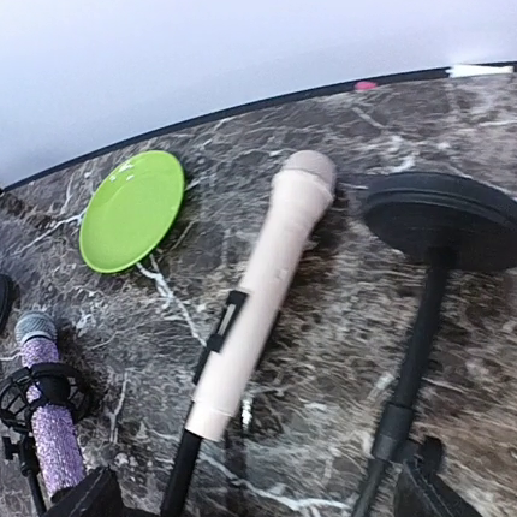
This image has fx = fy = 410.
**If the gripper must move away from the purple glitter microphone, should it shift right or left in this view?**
right

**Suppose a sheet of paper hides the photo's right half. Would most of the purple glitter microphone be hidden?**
no

